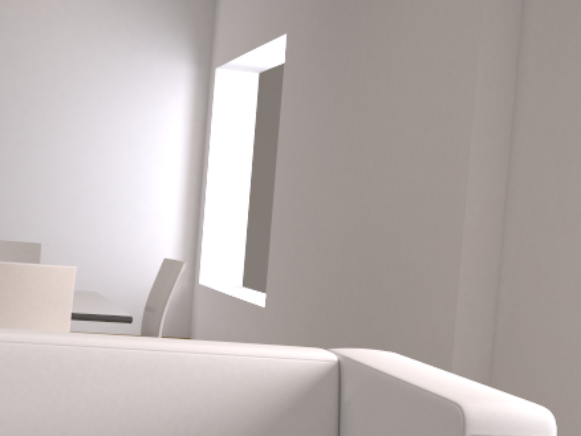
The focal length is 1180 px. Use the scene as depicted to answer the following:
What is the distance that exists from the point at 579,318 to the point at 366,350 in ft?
6.69

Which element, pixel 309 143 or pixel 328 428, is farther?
pixel 309 143

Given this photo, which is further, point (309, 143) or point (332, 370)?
point (309, 143)

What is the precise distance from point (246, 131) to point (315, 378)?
8.10 m

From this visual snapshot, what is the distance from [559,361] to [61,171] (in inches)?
258

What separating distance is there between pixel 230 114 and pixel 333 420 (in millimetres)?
8118

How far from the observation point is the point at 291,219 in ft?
25.7

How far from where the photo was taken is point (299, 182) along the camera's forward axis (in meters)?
7.72

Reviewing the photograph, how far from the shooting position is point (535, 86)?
5.08 metres

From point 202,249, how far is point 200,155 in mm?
883

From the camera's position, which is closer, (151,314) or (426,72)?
(151,314)

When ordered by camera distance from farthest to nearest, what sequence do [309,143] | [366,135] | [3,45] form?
1. [3,45]
2. [309,143]
3. [366,135]

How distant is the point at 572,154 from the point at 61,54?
21.6ft

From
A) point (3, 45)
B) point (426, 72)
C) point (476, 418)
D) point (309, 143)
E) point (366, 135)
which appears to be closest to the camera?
point (476, 418)

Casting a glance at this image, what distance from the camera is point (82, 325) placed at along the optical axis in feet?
34.4

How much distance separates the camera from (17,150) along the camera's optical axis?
10.3 meters

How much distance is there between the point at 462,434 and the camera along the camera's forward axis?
6.66ft

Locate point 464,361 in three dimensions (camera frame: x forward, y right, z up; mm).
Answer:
(5227, 764, -632)

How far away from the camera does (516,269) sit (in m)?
5.10

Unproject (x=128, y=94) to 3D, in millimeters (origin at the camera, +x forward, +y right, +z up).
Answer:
(10552, -1464, 1110)

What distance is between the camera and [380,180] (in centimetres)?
627

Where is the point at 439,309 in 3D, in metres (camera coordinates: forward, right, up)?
(5.39, 0.67, -0.42)

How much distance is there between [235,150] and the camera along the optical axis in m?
10.6
